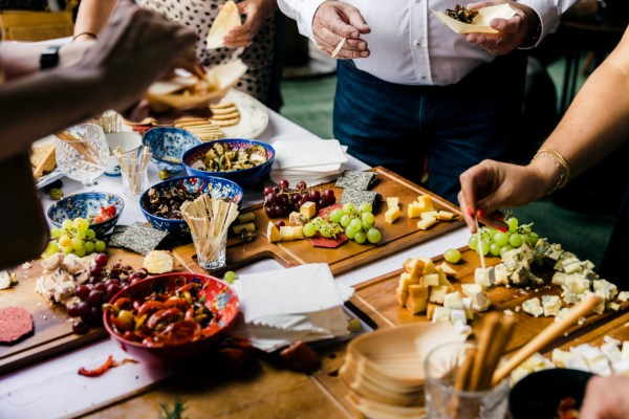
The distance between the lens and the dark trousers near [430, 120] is 6 feet.
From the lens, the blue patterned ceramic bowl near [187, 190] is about 5 feet away.
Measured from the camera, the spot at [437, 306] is 4 feet away.
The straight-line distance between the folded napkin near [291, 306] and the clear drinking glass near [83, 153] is 2 feet.
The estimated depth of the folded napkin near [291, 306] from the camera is 4 feet.
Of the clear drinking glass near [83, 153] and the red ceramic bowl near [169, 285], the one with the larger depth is the clear drinking glass.
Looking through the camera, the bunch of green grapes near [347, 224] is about 5 feet away.
